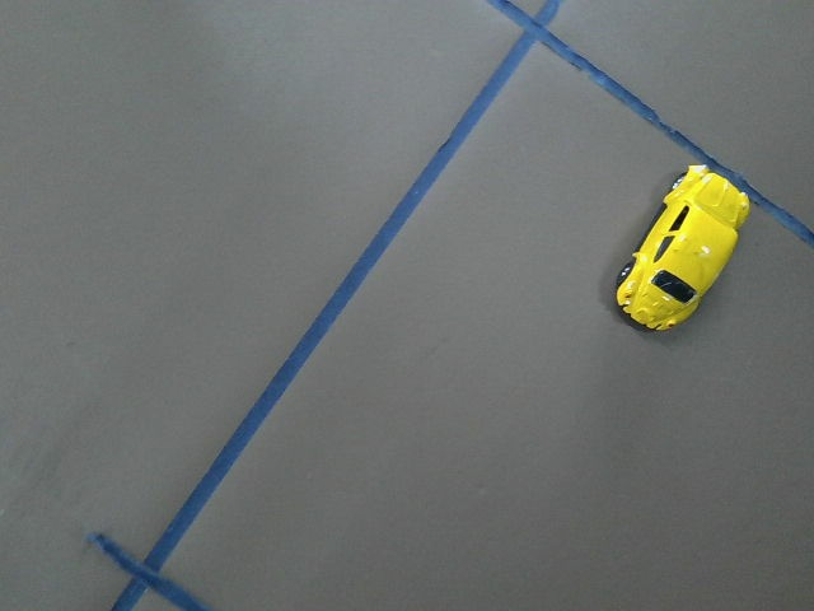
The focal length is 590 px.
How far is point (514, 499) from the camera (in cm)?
34.2
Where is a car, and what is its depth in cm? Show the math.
Pixel: (684, 248)
Edges: (638, 325), (726, 180)
Size in the image = sqrt((726 - 638)**2 + (325 - 180)**2) = 170 px
Physical size ~ 10.0 cm
Distance from the camera = focal length * physical size / size in the image = 590 * 10.0 / 170 = 34.7 cm
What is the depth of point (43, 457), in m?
0.31
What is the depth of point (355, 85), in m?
0.35
